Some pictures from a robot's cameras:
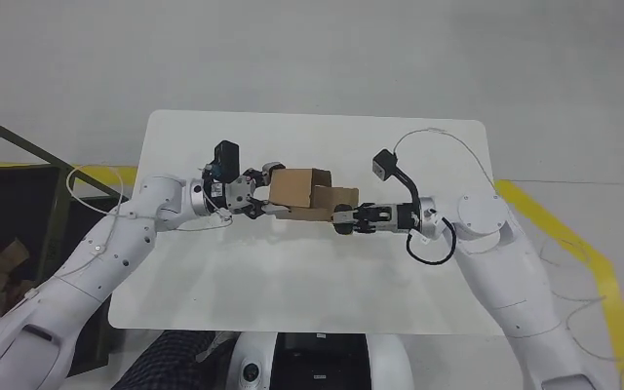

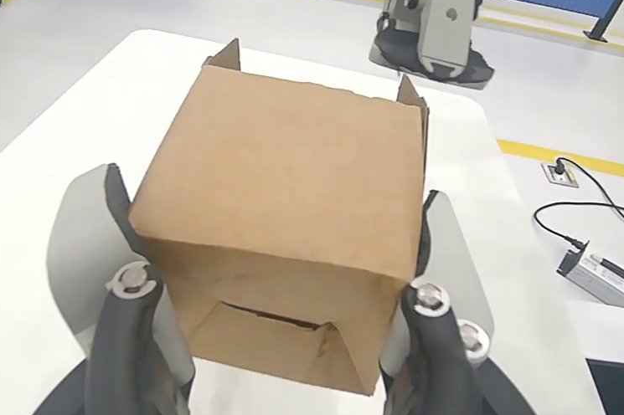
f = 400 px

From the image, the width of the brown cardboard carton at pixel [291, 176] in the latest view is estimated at 7.6 cm.
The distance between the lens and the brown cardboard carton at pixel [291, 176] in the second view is 11.5 cm.
